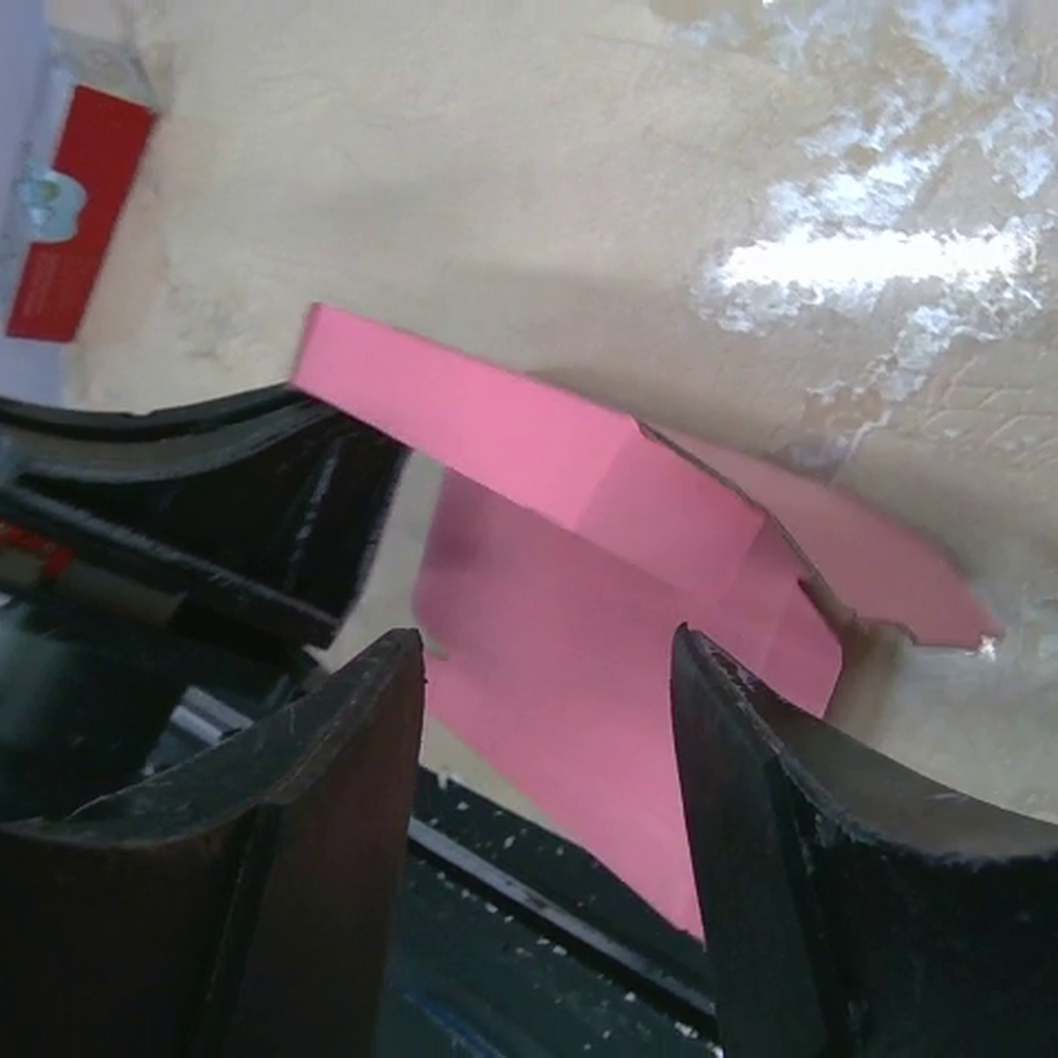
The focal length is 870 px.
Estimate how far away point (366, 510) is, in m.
0.252
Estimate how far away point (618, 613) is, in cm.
25.8
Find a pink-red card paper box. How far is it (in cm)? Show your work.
Position in the image: (95, 104)
Opposite edges: (16, 177), (123, 205)
Size in pixels = sqrt((123 - 16)^2 + (205 - 177)^2) = 111 px
True size ≈ 5.8 cm
Distance = focal length * true size / size in pixels = 870 * 5.8 / 111 = 45.5 cm
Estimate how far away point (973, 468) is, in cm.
19.9
